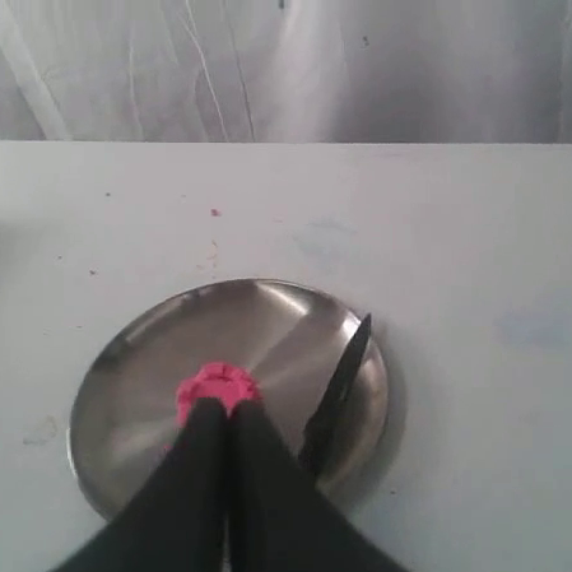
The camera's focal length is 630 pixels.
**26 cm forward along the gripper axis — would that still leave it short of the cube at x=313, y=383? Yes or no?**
This image doesn't seem to have a cube in it.

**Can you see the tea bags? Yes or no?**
No

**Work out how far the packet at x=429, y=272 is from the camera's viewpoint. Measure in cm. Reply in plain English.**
I can't answer that: there isn't a packet in the photo.

**In image terms, is the knife at x=338, y=389 left of the end effector? Yes or no?**
No

